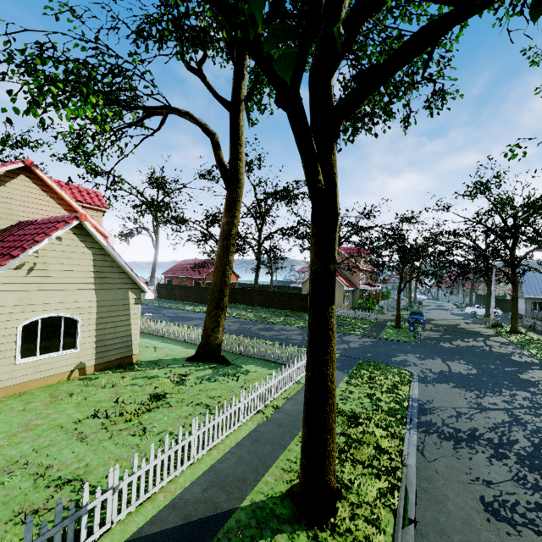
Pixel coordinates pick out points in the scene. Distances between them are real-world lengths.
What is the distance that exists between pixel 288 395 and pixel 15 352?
32.3 feet

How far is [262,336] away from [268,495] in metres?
15.2

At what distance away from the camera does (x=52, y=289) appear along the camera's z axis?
10.3 metres

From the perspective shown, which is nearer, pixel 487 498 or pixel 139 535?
pixel 139 535

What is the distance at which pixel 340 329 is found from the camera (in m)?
25.4

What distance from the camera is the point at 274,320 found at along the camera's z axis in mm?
28422

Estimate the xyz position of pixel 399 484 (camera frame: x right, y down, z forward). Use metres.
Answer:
(3.03, 5.05, 6.40)

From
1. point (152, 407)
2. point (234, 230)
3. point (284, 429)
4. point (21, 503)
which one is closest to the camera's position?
point (21, 503)

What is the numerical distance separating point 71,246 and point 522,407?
62.4ft

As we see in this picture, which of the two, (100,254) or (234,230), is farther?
(234,230)

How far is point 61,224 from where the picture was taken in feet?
33.8

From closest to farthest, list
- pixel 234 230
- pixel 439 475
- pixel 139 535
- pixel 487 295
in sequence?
pixel 139 535
pixel 439 475
pixel 234 230
pixel 487 295

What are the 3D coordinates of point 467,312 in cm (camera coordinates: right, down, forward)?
(3296, 705, 4556)

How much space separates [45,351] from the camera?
10.2 metres

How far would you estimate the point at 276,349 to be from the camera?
14.6 metres

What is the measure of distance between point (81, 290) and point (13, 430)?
5254mm

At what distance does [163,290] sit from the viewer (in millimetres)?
42781

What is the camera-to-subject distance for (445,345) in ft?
69.0

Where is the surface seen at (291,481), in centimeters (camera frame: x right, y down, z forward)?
(48, 484, 623)

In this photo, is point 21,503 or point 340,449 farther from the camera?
point 340,449

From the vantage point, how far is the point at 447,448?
7.91 metres

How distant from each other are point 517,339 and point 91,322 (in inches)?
1295

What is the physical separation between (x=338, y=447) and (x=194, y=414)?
4504 millimetres
